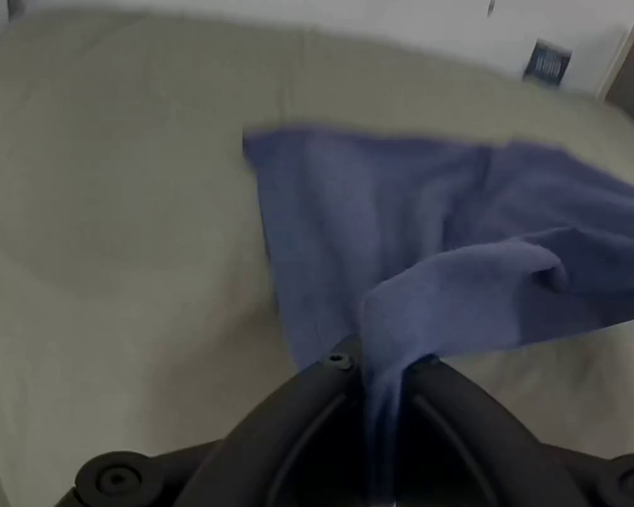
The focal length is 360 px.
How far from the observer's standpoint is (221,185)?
13.90 inches

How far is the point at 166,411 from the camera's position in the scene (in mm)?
220

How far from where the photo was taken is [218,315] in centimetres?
26.9

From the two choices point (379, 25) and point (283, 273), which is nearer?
point (283, 273)

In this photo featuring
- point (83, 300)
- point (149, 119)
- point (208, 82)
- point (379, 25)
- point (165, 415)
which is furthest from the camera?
point (379, 25)

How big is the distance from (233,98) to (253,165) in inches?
5.97

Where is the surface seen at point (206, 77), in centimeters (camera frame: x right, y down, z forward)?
(-17.7, -25.5, 48.7)

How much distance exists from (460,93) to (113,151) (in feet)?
1.912

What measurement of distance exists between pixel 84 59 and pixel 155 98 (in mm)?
219

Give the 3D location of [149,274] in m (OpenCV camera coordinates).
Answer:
(-0.137, 0.022, 0.280)

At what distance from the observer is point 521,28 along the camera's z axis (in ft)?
2.869

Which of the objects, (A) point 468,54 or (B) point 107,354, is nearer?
(B) point 107,354

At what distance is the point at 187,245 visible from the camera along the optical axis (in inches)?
11.95

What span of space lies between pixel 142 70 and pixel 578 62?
1.381 metres

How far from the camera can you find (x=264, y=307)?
0.278 meters

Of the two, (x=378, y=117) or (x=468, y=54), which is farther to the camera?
(x=468, y=54)

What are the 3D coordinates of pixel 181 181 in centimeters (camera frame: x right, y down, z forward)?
(-14.0, -6.8, 34.8)

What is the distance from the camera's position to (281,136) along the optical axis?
37.8 cm

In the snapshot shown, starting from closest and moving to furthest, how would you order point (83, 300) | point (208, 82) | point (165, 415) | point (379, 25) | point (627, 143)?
point (165, 415) < point (83, 300) < point (208, 82) < point (627, 143) < point (379, 25)

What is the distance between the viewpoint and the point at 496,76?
2.320ft

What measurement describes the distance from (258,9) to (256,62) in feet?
1.699

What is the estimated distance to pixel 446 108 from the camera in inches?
21.16

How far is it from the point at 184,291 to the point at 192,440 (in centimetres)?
11.4
